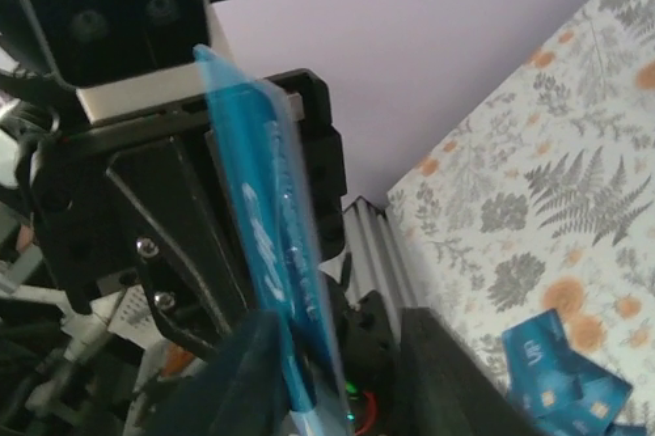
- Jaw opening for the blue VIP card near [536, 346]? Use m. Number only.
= 0.054
